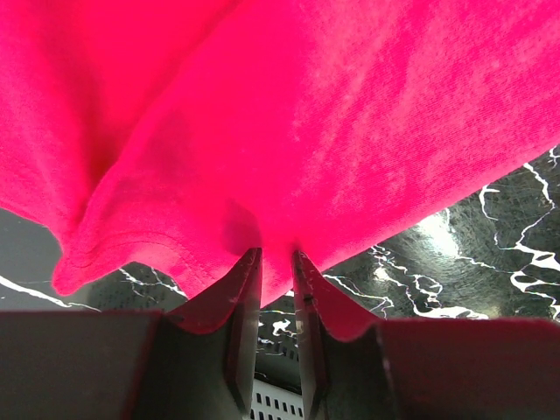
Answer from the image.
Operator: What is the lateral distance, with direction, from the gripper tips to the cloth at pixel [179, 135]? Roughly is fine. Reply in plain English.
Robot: Estimate: 3 centimeters left.
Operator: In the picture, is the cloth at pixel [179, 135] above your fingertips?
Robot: Yes.
